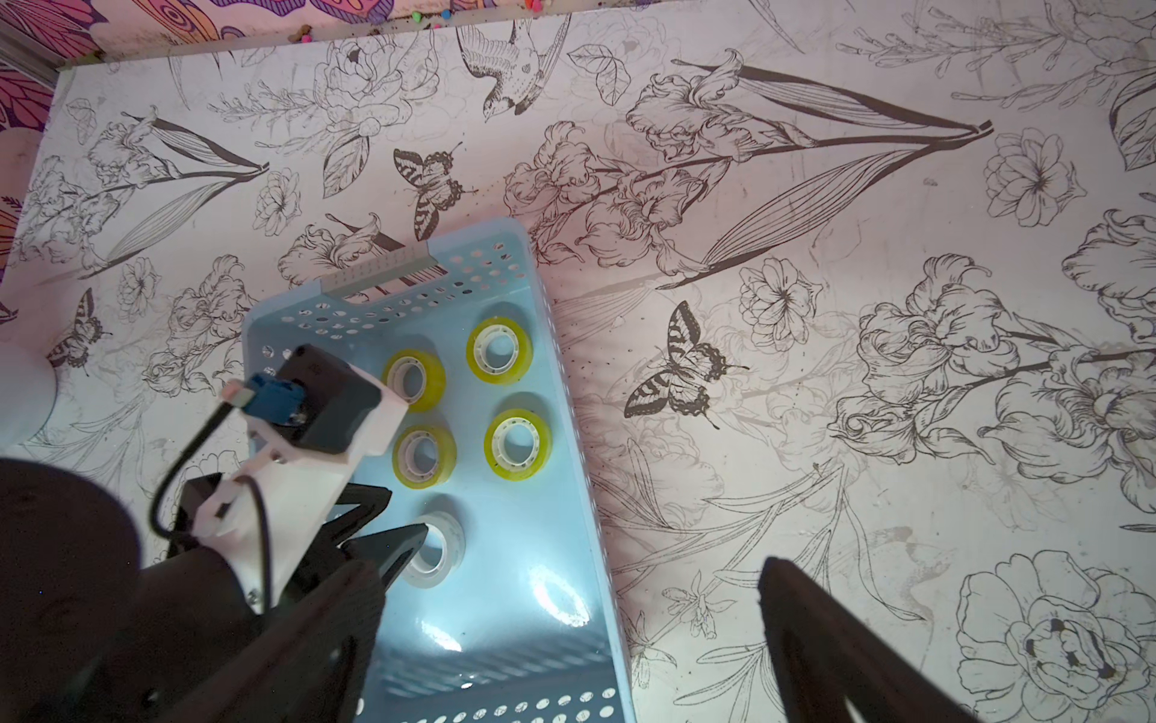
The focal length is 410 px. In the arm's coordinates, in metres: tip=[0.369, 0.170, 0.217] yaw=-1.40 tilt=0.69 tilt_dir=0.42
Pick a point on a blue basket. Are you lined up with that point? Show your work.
Blue basket: pixel (503, 643)
Going straight down, the gripper lands at: (627, 492)
Error right in the picture: about -0.092 m
Error up in the picture: about -0.102 m
Picture right, in the arm's axes = (cos(yaw), sin(yaw)) = (cos(-1.40), sin(-1.40)) = (0.170, -0.985)
Picture up, in the arm's axes = (-sin(yaw), cos(yaw)) = (0.985, 0.170)
Move = error right * picture right + error up * picture up = -0.092 * (0.170, -0.985) + (-0.102) * (0.985, 0.170) = (-0.116, 0.073) m
Target = tip + move = (0.369, 0.170) + (-0.116, 0.073) = (0.253, 0.243) m
Length of the move = sqrt((-0.116)^2 + 0.073^2) = 0.137 m
Lined up (within 0.02 m)? 0.137 >= 0.02, so no
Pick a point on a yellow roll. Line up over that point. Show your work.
Yellow roll: pixel (512, 470)
Going straight down, the gripper lands at: (627, 492)
Error right in the picture: about -0.082 m
Error up in the picture: about 0.013 m
Picture right, in the arm's axes = (cos(yaw), sin(yaw)) = (cos(-1.40), sin(-1.40)) = (0.170, -0.985)
Picture up, in the arm's axes = (-sin(yaw), cos(yaw)) = (0.985, 0.170)
Move = error right * picture right + error up * picture up = -0.082 * (0.170, -0.985) + 0.013 * (0.985, 0.170) = (-0.001, 0.083) m
Target = tip + move = (0.369, 0.170) + (-0.001, 0.083) = (0.368, 0.253) m
Length of the move = sqrt((-0.001)^2 + 0.083^2) = 0.083 m
Already lined up (within 0.02 m)? 0.083 >= 0.02, so no
